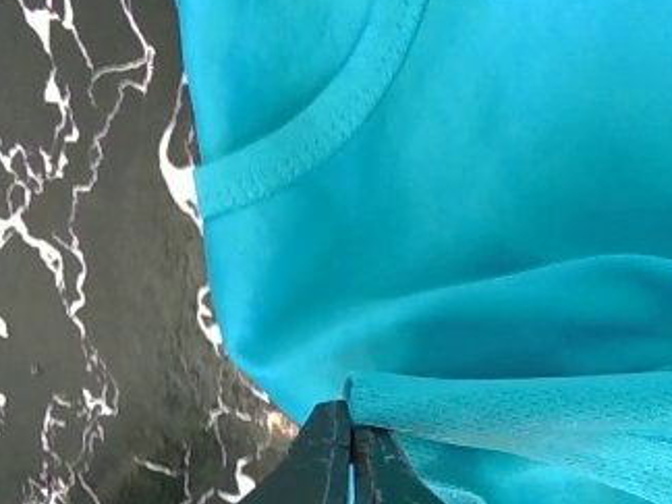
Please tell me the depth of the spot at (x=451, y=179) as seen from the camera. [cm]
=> 21.1 cm.
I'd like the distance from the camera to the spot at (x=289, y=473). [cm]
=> 10.6 cm.
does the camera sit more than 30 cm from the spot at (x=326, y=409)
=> No.
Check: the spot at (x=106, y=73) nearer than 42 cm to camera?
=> Yes.
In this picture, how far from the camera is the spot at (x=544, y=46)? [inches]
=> 8.0 in.
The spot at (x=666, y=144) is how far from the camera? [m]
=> 0.203 m.
